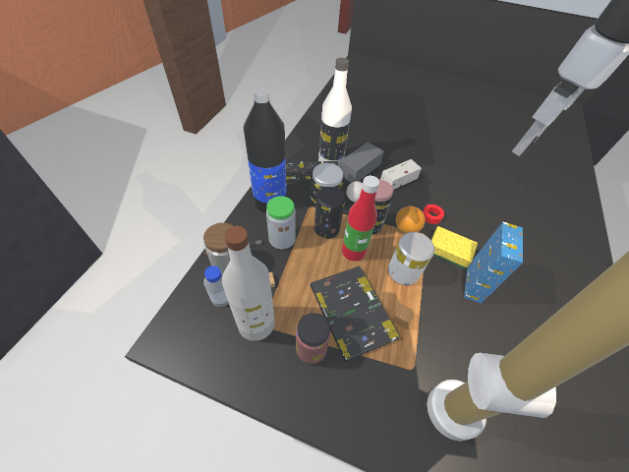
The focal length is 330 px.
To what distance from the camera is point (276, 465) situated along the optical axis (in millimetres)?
1203

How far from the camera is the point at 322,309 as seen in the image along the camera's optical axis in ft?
2.282

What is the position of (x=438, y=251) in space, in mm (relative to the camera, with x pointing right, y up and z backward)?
(298, -37, -792)

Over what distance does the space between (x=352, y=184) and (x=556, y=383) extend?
24.24 inches

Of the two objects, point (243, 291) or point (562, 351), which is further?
point (243, 291)

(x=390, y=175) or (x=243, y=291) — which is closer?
(x=243, y=291)

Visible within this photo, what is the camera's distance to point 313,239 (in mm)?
821

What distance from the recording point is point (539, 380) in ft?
1.209

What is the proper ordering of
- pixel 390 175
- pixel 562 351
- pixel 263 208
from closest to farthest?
pixel 562 351, pixel 263 208, pixel 390 175

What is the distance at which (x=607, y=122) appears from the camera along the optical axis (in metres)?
2.113

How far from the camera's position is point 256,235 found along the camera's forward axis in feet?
2.694

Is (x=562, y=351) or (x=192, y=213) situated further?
(x=192, y=213)

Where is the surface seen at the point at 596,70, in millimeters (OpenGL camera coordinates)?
(302, 177, -353)

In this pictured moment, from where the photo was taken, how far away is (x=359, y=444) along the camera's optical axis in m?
0.563

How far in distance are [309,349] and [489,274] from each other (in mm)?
387

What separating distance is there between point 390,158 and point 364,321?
1.819 feet

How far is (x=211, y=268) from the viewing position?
0.637m

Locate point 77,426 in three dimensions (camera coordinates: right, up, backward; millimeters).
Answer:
(-896, -718, -1247)

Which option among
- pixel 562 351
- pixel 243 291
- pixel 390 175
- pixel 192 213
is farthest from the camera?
pixel 192 213

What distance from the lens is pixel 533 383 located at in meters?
0.377

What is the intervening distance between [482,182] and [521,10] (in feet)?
2.234

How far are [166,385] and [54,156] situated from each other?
174.2 centimetres

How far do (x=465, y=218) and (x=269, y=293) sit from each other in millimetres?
600
